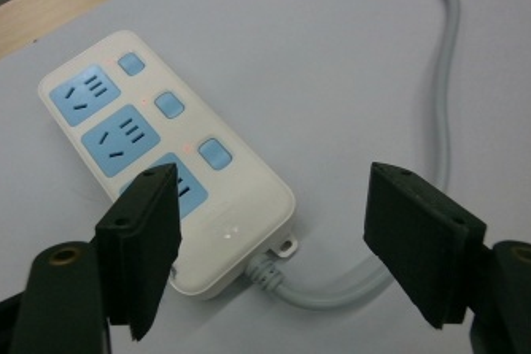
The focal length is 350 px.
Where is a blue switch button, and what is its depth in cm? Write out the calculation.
Location: (217, 156)
Endpoints: (203, 142), (227, 166)
Apparent span = sqrt((227 - 203)^2 + (166 - 142)^2) = 34 px
Actual span: about 1.8 cm
Distance = focal length * actual span / apparent span = 350 * 1.8 / 34 = 18.5 cm
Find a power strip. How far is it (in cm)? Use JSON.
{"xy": [137, 123], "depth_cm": 18.9}
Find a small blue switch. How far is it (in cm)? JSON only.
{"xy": [131, 64], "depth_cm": 20.9}
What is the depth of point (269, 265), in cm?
16.1
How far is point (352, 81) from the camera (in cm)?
22.7
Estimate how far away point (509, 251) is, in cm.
6.6
